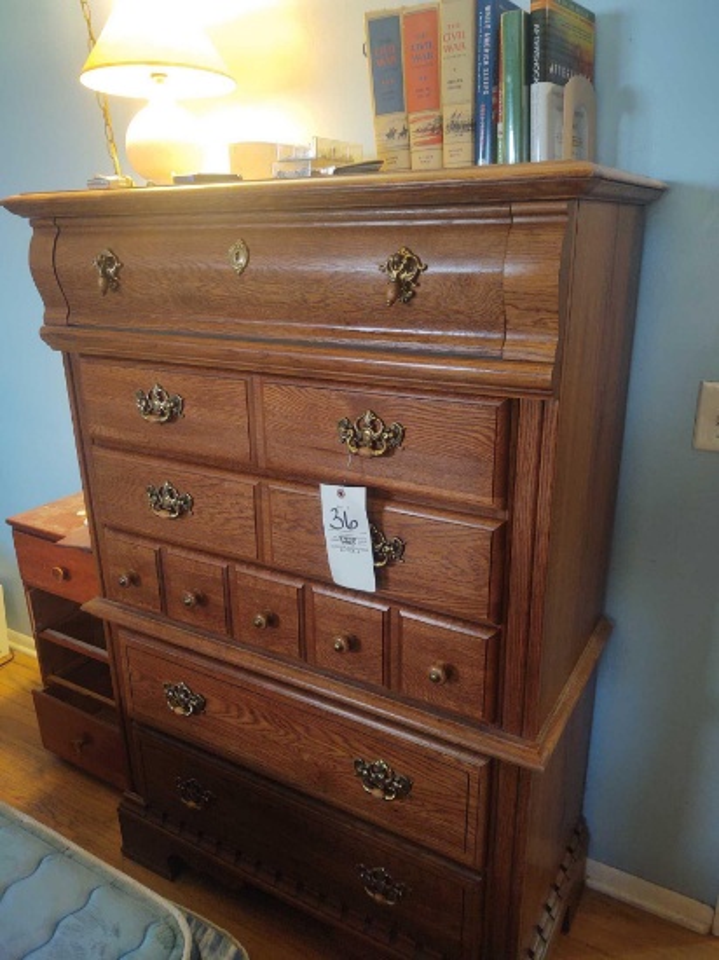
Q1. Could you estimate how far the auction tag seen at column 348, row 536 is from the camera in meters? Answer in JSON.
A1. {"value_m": 1.65}

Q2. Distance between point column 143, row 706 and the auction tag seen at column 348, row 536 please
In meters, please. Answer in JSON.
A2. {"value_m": 0.69}

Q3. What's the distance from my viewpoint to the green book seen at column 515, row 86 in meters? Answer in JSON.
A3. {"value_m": 1.62}

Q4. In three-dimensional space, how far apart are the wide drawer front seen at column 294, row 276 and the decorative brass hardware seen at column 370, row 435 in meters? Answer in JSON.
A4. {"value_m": 0.26}

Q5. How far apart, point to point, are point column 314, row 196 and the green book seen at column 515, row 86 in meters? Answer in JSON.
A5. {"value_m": 0.38}

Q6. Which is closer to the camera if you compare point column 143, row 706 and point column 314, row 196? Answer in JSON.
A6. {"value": "point column 314, row 196"}

